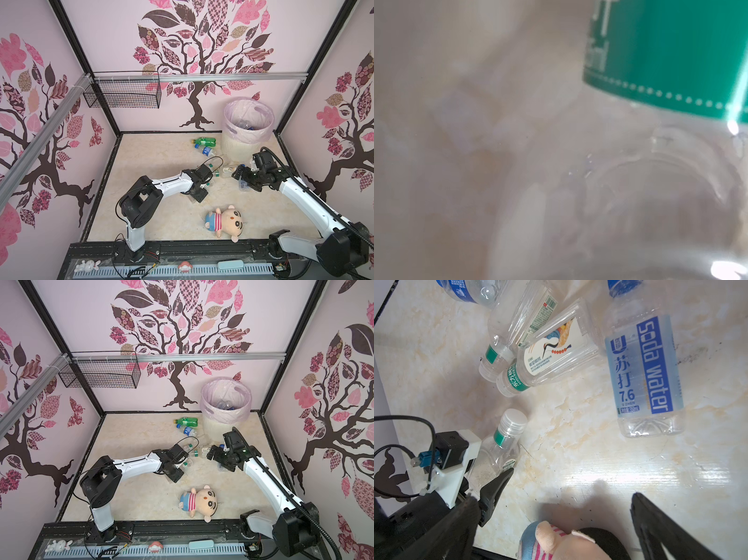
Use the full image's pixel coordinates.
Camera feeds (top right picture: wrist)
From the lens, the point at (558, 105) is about 4.0 inches away.
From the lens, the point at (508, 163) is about 4.3 inches away.
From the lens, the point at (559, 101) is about 3.9 inches away.
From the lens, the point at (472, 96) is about 4.2 inches away.
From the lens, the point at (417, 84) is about 4.3 inches away.
